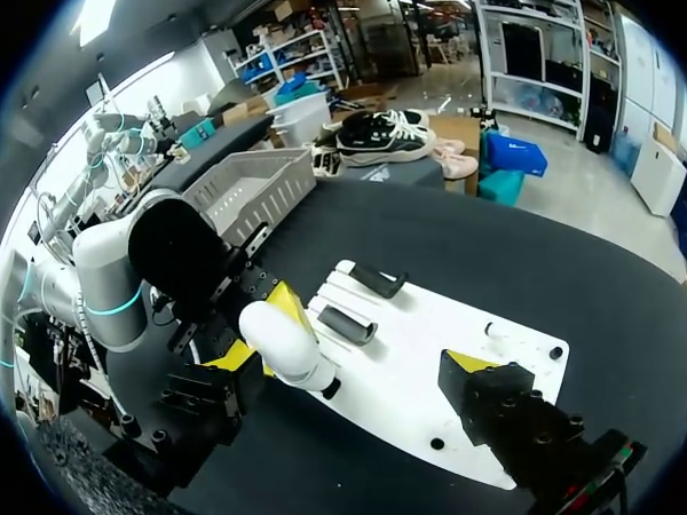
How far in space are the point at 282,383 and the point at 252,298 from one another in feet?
0.479

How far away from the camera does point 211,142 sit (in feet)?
4.423

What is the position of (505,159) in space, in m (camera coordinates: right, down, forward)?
(0.799, -0.497, 0.934)

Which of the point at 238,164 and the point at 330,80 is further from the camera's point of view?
the point at 330,80

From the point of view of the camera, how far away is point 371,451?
17.1 cm

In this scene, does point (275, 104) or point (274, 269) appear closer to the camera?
point (274, 269)

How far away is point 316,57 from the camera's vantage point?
262.3 centimetres

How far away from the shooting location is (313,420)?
0.205m

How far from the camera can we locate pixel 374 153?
647mm

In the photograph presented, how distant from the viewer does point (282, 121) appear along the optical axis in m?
1.470

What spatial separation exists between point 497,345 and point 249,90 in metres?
4.503

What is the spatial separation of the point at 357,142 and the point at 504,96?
107.64 inches

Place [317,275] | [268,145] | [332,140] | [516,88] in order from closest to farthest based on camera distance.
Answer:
[317,275] → [332,140] → [268,145] → [516,88]

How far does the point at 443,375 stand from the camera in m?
0.094

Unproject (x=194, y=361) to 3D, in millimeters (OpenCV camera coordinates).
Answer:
(-227, 154, 290)

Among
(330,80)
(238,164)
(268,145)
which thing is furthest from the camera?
(330,80)

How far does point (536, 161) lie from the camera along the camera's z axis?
865mm

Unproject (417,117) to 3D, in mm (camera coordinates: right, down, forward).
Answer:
(230, -449, 651)

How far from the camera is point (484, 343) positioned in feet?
0.644

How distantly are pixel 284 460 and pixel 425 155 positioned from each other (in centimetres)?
74.9

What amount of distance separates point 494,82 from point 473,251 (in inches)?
118.78

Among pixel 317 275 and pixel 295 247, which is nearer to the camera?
pixel 317 275

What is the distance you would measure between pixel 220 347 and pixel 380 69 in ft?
17.225
